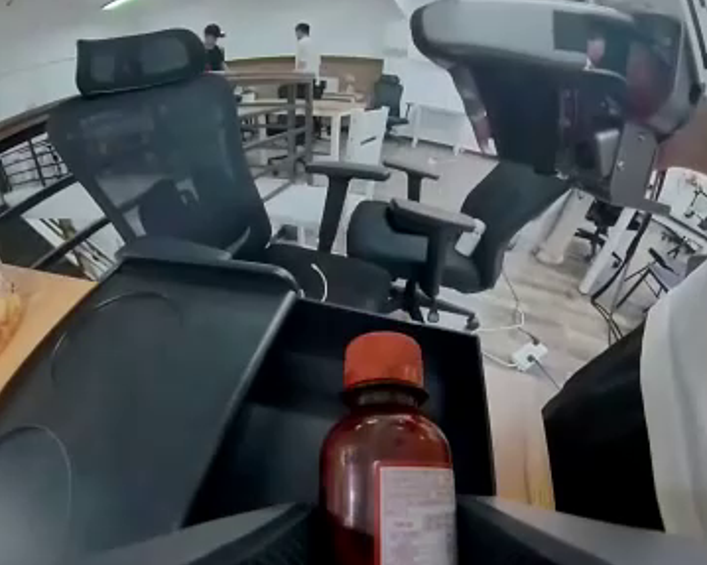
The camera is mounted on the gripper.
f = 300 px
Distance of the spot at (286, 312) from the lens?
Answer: 16.6 centimeters.
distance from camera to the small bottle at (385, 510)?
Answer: 6.7 centimeters.
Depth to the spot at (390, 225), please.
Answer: 105.7 centimeters.
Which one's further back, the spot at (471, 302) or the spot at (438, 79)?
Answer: The spot at (438, 79).
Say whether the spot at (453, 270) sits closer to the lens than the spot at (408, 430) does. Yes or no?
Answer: No.
